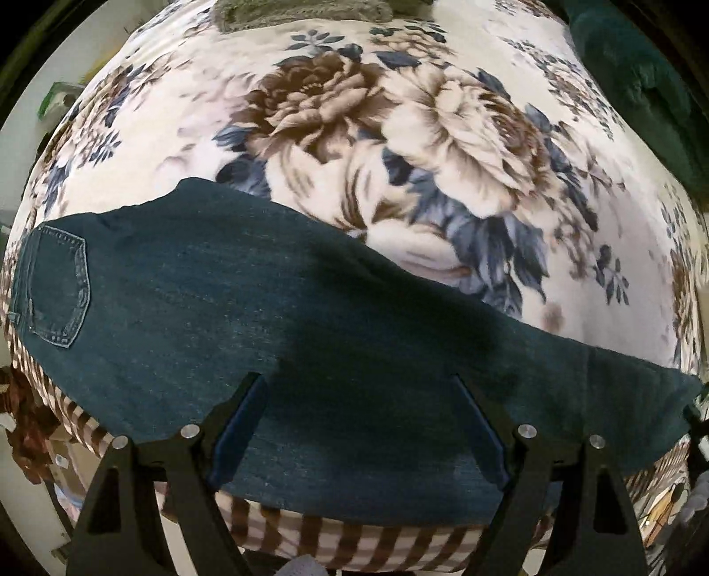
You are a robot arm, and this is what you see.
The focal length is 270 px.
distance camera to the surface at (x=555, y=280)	17.7 centimetres
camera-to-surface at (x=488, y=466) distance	6.8 centimetres
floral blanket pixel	(x=399, y=132)
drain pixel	No drain in this image
